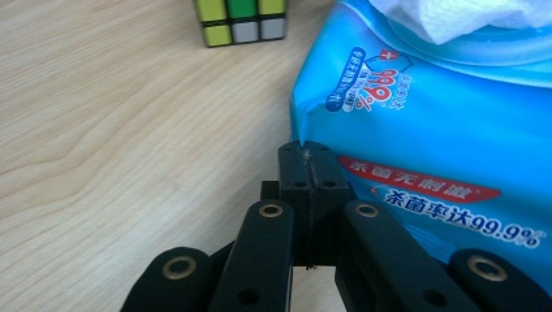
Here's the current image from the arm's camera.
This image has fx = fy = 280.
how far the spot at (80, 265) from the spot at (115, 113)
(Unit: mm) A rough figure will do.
85 mm

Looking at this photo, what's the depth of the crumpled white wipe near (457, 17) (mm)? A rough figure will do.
116 mm

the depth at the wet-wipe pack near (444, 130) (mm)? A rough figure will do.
104 mm

